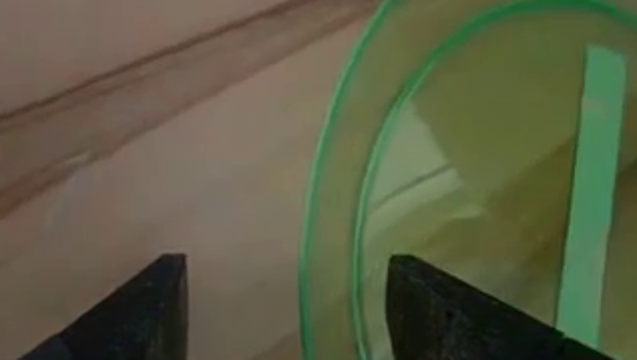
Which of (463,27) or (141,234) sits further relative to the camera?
(463,27)

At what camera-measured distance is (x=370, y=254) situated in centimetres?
12.3

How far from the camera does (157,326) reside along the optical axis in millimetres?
78

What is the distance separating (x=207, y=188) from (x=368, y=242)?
0.108 ft

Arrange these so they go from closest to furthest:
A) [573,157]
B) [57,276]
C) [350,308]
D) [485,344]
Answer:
[485,344] → [57,276] → [350,308] → [573,157]

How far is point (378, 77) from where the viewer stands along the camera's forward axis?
0.125m

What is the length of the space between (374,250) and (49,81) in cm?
6.5

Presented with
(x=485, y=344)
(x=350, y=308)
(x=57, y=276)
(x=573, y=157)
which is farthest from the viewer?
(x=573, y=157)

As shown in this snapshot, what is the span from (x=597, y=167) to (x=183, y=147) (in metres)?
0.094

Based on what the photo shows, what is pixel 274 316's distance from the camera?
113 millimetres

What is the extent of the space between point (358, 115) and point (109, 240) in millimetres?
51

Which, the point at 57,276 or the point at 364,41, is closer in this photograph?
the point at 57,276

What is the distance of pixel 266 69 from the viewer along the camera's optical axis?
115 mm

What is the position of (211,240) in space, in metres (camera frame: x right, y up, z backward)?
(-0.018, -0.010, -0.108)

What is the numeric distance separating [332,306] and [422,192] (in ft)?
0.094

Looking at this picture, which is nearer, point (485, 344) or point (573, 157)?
point (485, 344)

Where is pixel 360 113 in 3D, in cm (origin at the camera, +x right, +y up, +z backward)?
(0.7, 1.2, -12.3)

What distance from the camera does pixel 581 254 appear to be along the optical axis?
0.148m

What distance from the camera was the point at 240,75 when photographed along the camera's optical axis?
11.2cm

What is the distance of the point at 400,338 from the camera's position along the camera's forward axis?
99 millimetres

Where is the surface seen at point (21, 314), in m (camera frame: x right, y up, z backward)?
(-0.045, -0.020, -0.093)

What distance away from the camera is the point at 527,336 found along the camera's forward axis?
0.078 metres

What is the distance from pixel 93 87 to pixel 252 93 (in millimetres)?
27
